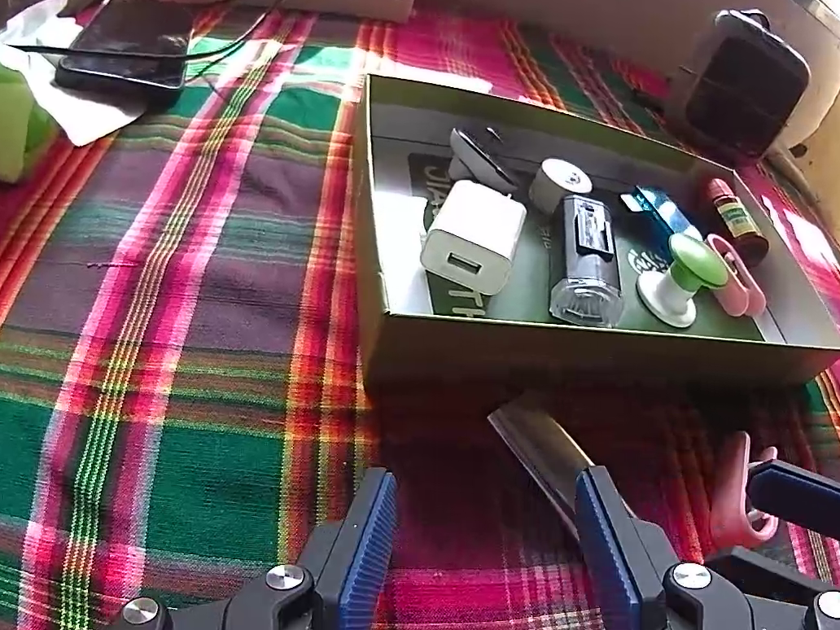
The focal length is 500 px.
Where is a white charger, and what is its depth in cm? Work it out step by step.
Location: (472, 240)
Endpoints: (433, 219), (514, 253)
Size in pixels = √((514 − 433)² + (253 − 219)²) = 88 px
Physical size ≈ 3.2 cm
Distance = focal length × physical size / size in pixels = 500 × 3.2 / 88 = 18.2 cm
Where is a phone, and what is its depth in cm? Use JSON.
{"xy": [128, 24], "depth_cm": 20.5}
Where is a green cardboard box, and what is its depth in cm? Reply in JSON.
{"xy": [426, 325], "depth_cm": 13.2}
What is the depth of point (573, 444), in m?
0.153
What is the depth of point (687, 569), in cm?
7.7
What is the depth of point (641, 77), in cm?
49.1
